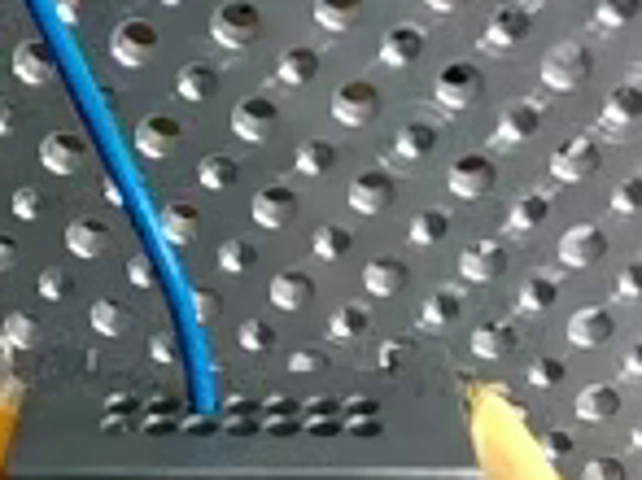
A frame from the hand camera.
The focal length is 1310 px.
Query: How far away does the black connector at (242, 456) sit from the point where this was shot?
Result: 11.5 cm
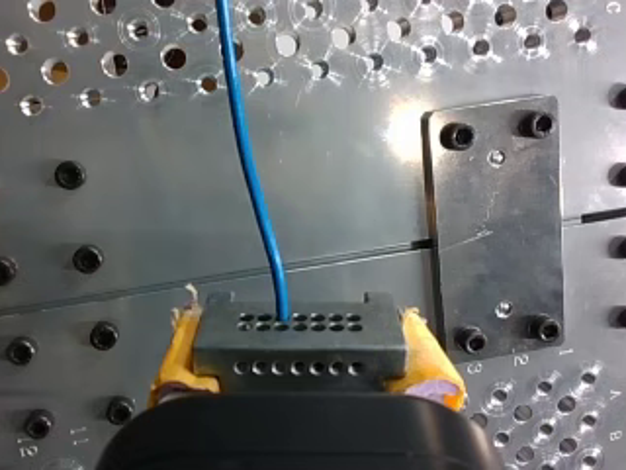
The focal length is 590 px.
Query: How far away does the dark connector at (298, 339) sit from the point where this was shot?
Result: 11.1 cm
